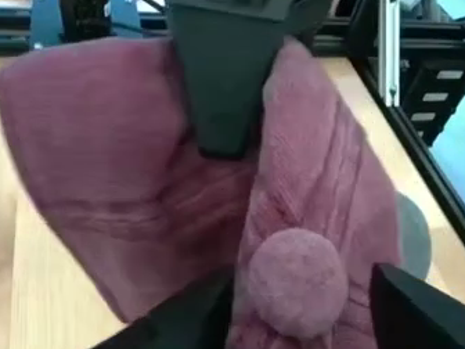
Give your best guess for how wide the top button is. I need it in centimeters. 2.2 centimetres.
